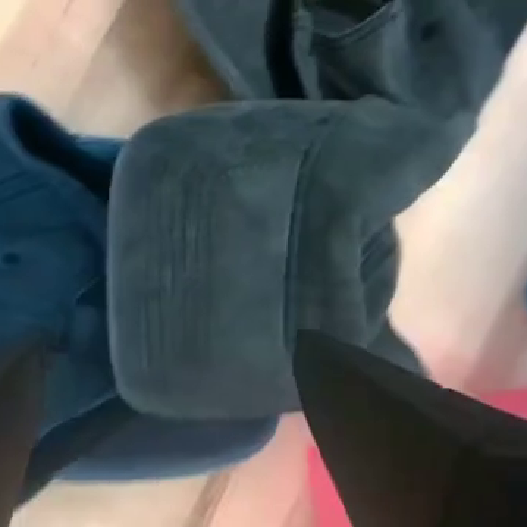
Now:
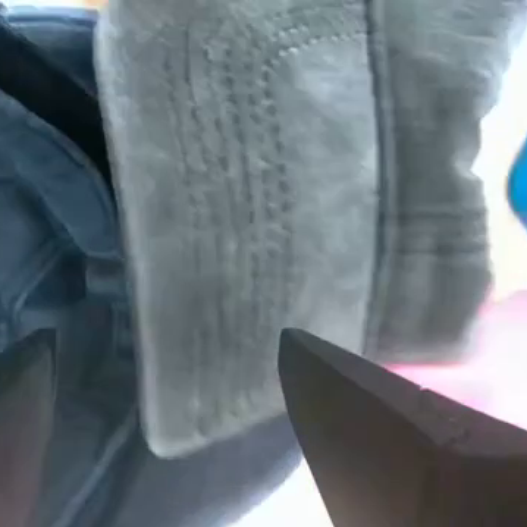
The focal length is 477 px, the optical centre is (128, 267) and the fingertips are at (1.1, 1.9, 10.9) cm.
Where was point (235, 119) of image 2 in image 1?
[185, 206]
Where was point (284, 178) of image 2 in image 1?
[210, 241]
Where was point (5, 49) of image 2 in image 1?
[77, 157]
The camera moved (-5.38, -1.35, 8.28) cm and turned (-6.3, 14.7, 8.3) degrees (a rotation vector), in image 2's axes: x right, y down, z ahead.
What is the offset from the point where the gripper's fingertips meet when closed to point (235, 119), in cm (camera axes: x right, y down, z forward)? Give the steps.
Match in image 1: (185, 206)
Lens distortion: small
With the camera's turn undone = (185, 206) rotated by (6.3, -14.7, -8.3) degrees = (49, 152)
Disparity in x = 49 − 235 = -186 px
Pixels from centre = 49 − 128 = -79 px
Depth = (focal length × move right − pixels from centre × move ahead) ÷ disparity = (477 × (-5.38) − (-79) × 8.28) ÷ (-186) = (-2566.26 − (-654.12)) ÷ (-186) = -1912.14 ÷ (-186) = 10.3 cm
Right of the camera = (x − centre x) × depth ÷ focal length = (235 − 128) × 10.3 ÷ 477 = 2.3 cm
Down from the camera = (y − centre y) × depth ÷ focal length = (119 − 267) × 10.3 ÷ 477 = -3.2 cm
Offset = (right, down, depth) − fingertips = (2.3, -3.2, 10.3) − (1.1, 1.9, 10.9) = (1.2, -5.1, -0.6) cm
Between the fingers? no
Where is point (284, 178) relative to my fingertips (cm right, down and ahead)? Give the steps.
Match in image 1: (210, 241)
Lens distortion: small
With the camera's turn undone = (210, 241) rotated by (6.3, -14.7, -8.3) degrees = (79, 186)
Disparity in x = 79 − 284 = -205 px
Pixels from centre = 79 − 128 = -49 px
Depth = (focal length × move right − pixels from centre × move ahead) ÷ disparity = (477 × (-5.38) − (-49) × 8.28) ÷ (-205) = (-2566.26 − (-405.72)) ÷ (-205) = -2160.54 ÷ (-205) = 10.5 cm
Right of the camera = (x − centre x) × depth ÷ focal length = (284 − 128) × 10.5 ÷ 477 = 3.4 cm
Down from the camera = (y − centre y) × depth ÷ focal length = (178 − 267) × 10.5 ÷ 477 = -2.0 cm
Offset = (right, down, depth) − fingertips = (3.4, -2.0, 10.5) − (1.1, 1.9, 10.9) = (2.3, -3.9, -0.4) cm
Between the fingers? no
